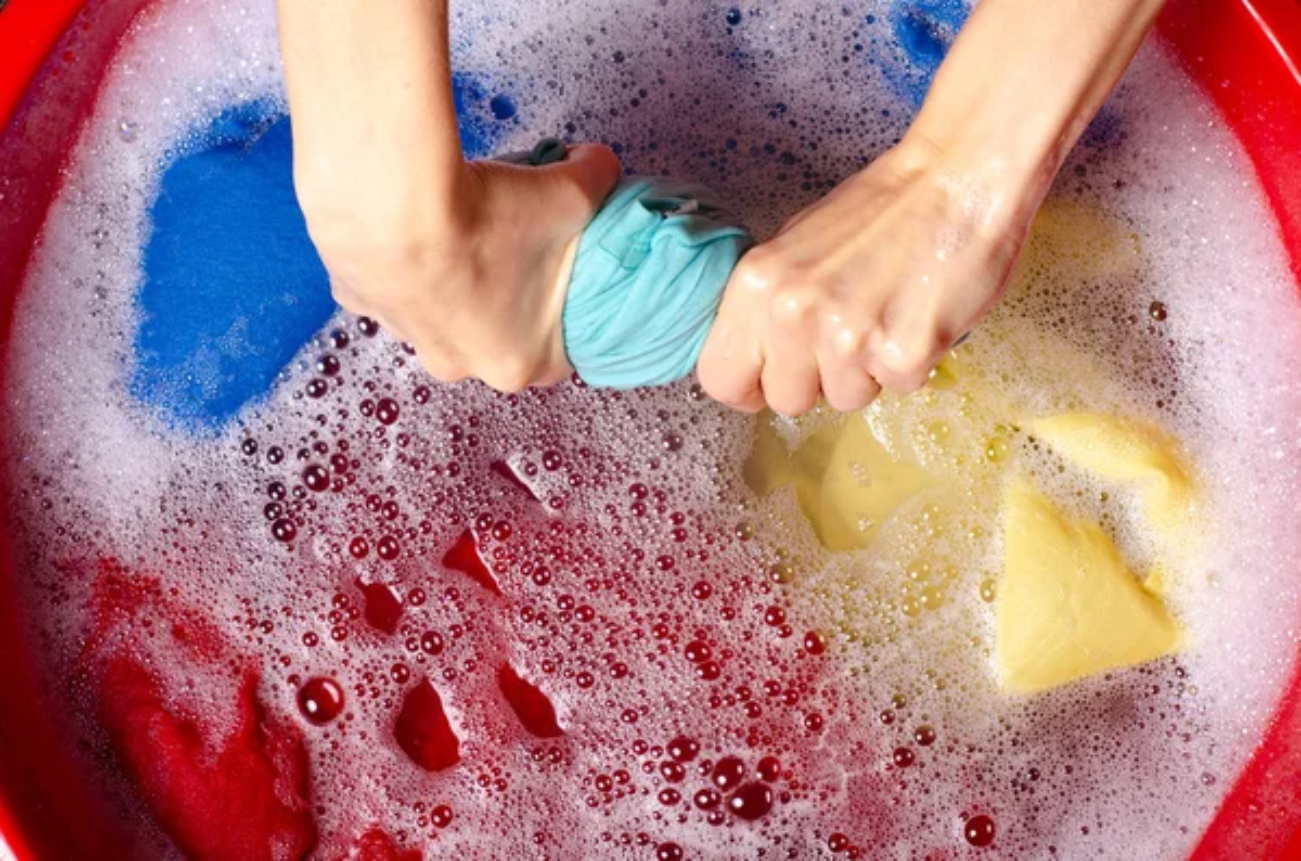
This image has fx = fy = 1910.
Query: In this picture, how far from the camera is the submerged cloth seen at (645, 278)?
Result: 26.4 in
